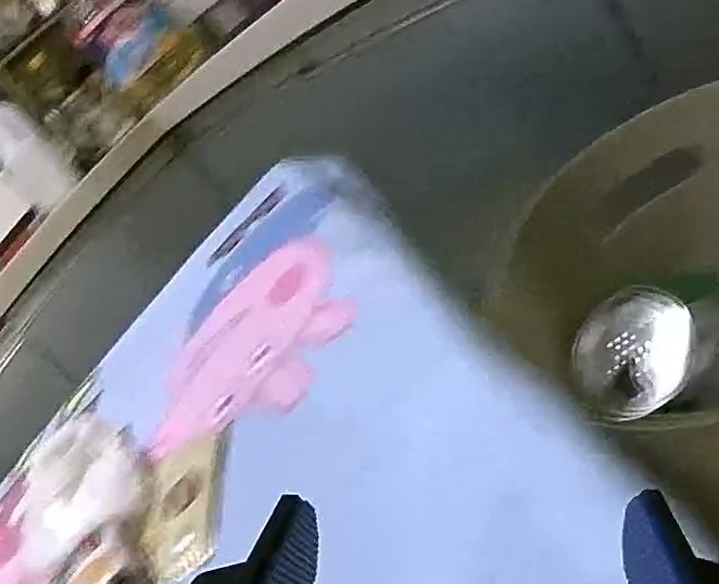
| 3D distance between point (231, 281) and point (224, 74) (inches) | 17 |
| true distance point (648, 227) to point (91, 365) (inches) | 33 |
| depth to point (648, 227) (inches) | 13 |
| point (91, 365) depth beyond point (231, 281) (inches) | 20 |
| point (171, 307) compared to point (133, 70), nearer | point (171, 307) |
